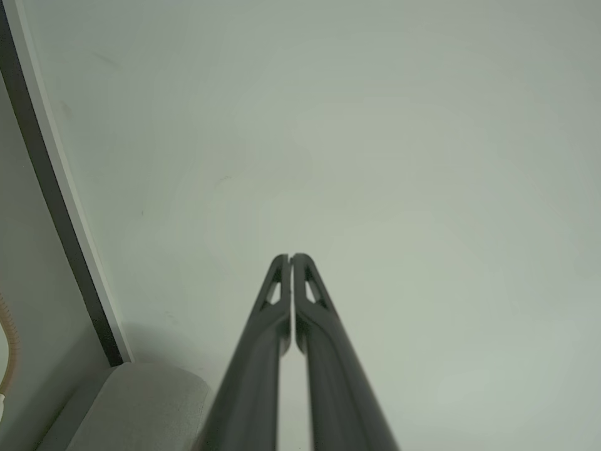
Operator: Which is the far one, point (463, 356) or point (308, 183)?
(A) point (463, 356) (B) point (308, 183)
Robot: A
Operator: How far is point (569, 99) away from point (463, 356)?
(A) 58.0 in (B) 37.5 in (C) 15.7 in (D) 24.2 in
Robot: D
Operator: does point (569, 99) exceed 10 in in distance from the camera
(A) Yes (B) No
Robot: A
